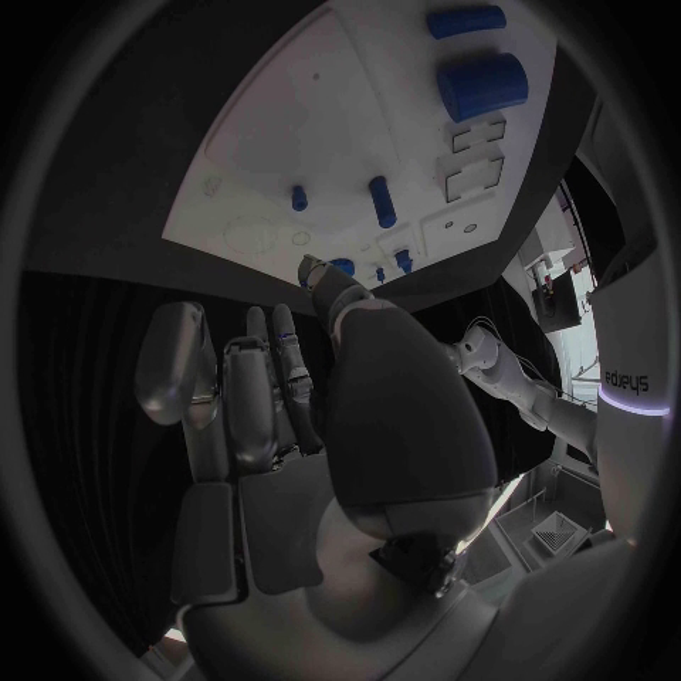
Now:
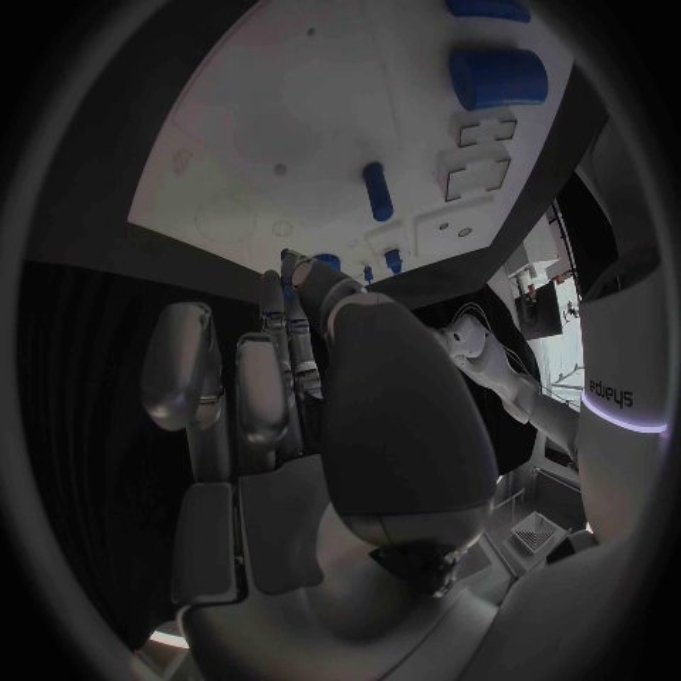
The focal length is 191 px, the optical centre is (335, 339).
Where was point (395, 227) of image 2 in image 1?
[403, 229]
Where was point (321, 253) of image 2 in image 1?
[336, 258]
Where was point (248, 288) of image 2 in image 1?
[270, 294]
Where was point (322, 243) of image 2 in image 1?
[336, 250]
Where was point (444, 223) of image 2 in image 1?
[449, 222]
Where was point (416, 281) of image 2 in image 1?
[427, 279]
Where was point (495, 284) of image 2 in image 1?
[511, 277]
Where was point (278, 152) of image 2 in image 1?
[296, 175]
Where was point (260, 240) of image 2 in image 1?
[281, 250]
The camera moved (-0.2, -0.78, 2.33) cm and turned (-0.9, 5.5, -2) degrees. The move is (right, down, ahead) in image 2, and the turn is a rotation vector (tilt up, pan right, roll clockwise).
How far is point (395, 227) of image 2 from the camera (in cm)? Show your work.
Same point in image 1: (403, 229)
Lens distortion: too large to triangulate
Depth ≈ 22.5 cm
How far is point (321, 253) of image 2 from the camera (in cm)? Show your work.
Same point in image 1: (336, 258)
Lens distortion: too large to triangulate
Depth ≈ 25.8 cm
